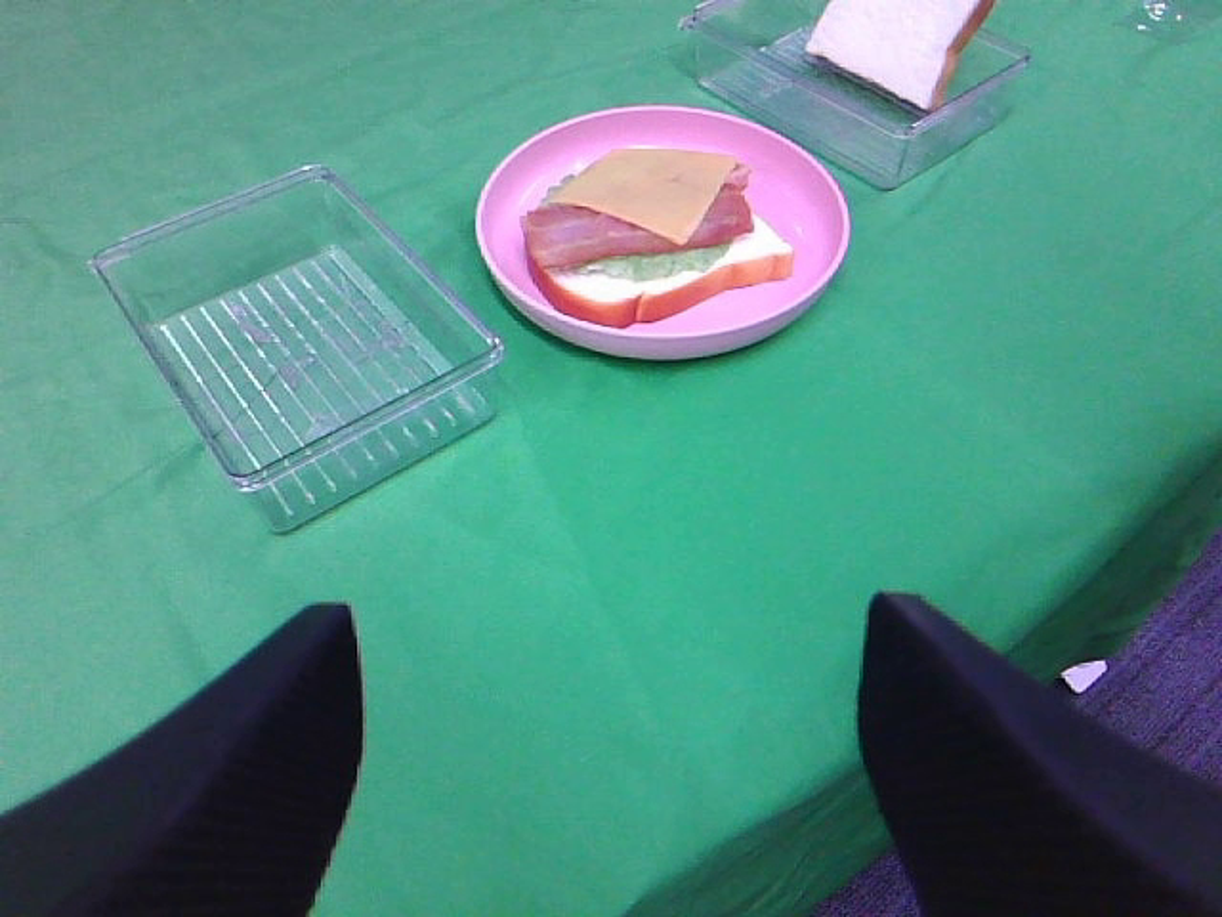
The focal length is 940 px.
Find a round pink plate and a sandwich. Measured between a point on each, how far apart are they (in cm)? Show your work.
Round pink plate: pixel (795, 195), depth ≈ 56.9 cm
Sandwich: pixel (652, 230), depth ≈ 51.9 cm
Gap in the image plane ≈ 9.4 cm
Depth gap = 56.9 - 51.9 = 5.0 cm
Distance = √(gap in the image plane² + depth gap²) = √(9.4² + 5.0²) = 10.6 cm
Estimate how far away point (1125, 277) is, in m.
0.542
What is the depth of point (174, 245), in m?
0.507
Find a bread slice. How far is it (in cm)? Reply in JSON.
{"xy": [902, 46], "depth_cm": 64.2}
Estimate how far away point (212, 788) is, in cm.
7.8
